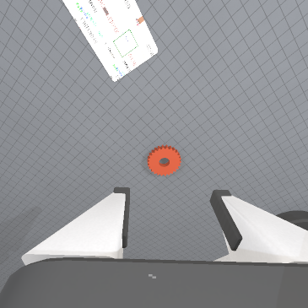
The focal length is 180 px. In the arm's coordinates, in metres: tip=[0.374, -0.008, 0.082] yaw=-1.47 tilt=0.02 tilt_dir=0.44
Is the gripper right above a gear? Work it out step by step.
Gear: at (164, 154)
Going straight down, the gripper lands at: (154, 115)
Gap right in the picture ≈ 0.015 m
Gap up in the picture ≈ -0.047 m
Picture right, in the arm's axes = (cos(yaw), sin(yaw)) = (cos(-1.47), sin(-1.47)) = (0.101, -0.995)
Picture up, in the arm's axes = (-sin(yaw), cos(yaw)) = (0.995, 0.101)
Move = gap right × picture right + gap up × picture up = 0.015 × (0.101, -0.995) + (-0.047) × (0.995, 0.101) = (-0.045, -0.020) m
Target = tip + move = (0.374, -0.008) + (-0.045, -0.020) = (0.329, -0.028) m
Length of the move = √((-0.045)² + (-0.020)²) = 0.049 m
Lined up (within 0.02 m)? 0.049 ≥ 0.02, so no
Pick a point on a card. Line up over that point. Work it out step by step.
Card: at (114, 32)
Going straight down, the gripper lands at: (154, 115)
Gap right in the picture ≈ -0.043 m
Gap up in the picture ≈ 0.079 m
Picture right, in the arm's axes = (cos(yaw), sin(yaw)) = (cos(-1.47), sin(-1.47)) = (0.101, -0.995)
Picture up, in the arm's axes = (-sin(yaw), cos(yaw)) = (0.995, 0.101)
Move = gap right × picture right + gap up × picture up = -0.043 × (0.101, -0.995) + 0.079 × (0.995, 0.101) = (0.074, 0.051) m
Target = tip + move = (0.374, -0.008) + (0.074, 0.051) = (0.448, 0.043) m
Length of the move = √(0.074² + 0.051²) = 0.090 m
Lined up before moving (within 0.02 m)? 0.090 ≥ 0.02, so no
